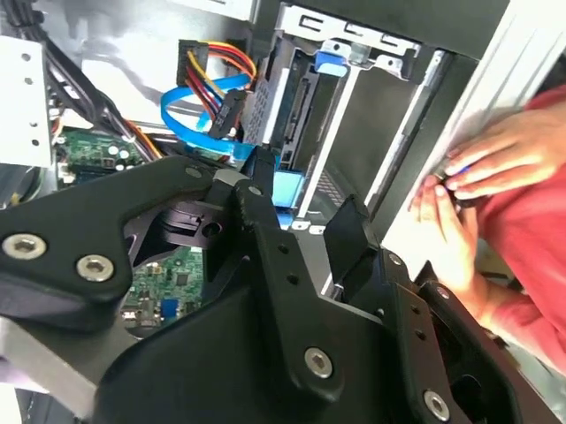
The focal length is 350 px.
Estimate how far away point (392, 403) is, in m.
0.068
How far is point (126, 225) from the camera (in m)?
0.077
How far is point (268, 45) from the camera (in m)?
0.168
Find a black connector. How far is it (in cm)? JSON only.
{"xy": [234, 101], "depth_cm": 15.9}
